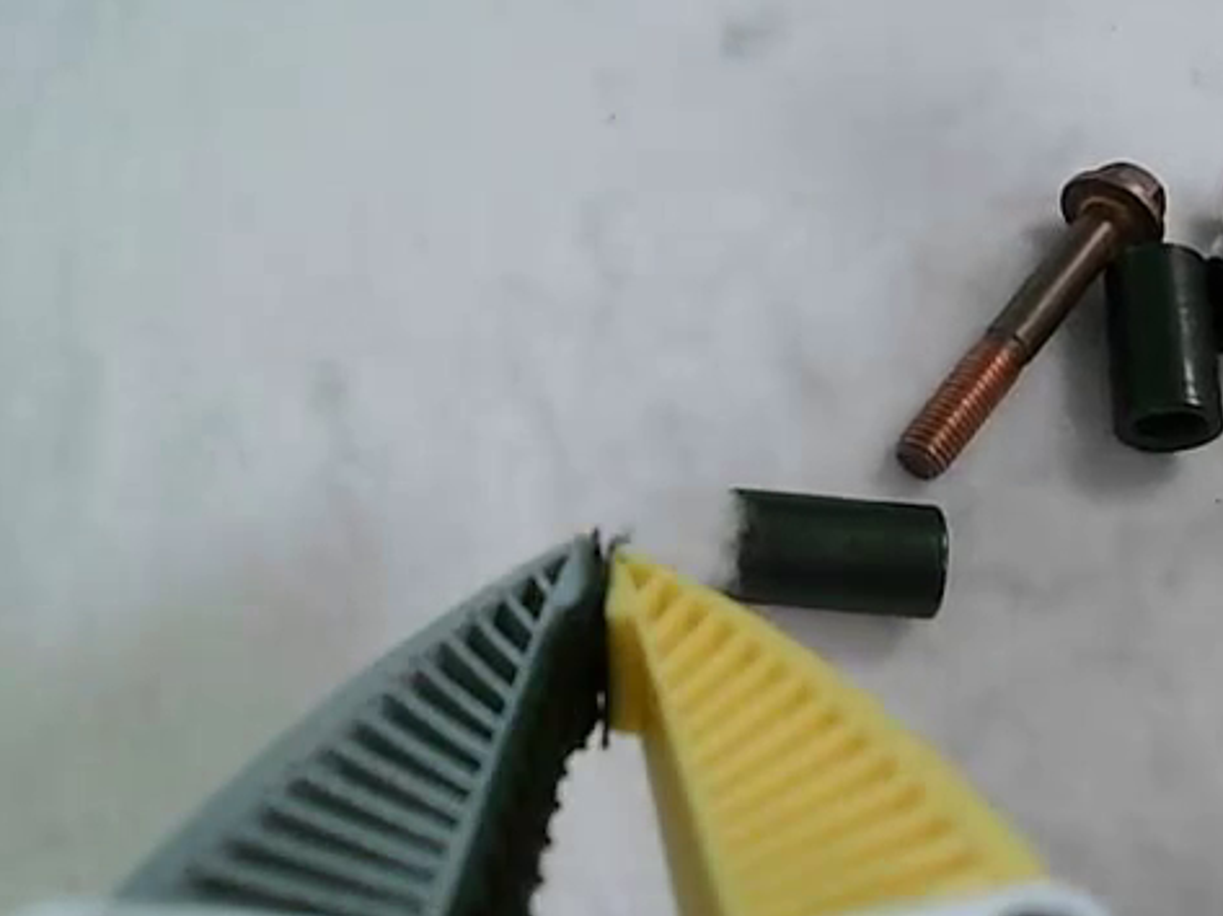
### Does a 3 centimetres opening suffice to grasp the lone black sleeve at (836, 552) across its width?
Yes.

### The lone black sleeve at (836, 552) length?
3.3 centimetres.

